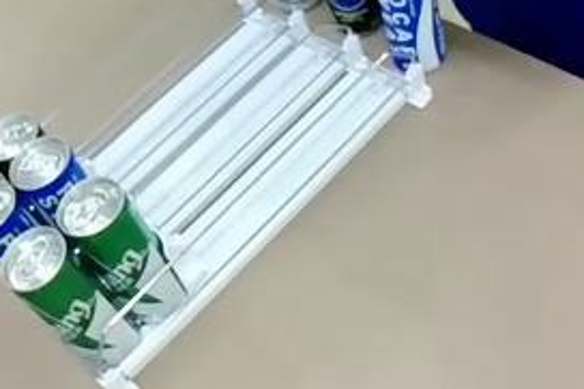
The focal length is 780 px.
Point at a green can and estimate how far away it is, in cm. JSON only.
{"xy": [39, 269], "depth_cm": 51.9}
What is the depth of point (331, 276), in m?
0.611
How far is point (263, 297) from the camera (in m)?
0.620
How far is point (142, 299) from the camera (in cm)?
59.3
